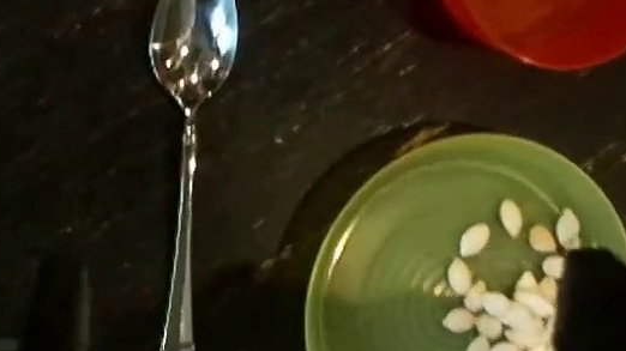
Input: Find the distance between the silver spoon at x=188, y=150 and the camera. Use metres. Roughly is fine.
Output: 0.43
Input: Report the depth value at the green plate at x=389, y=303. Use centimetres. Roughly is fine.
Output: 48
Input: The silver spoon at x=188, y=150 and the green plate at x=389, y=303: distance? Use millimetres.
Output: 136
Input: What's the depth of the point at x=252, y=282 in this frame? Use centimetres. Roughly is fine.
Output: 45
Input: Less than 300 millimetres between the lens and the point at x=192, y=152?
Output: no
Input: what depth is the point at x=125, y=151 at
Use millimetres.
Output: 425
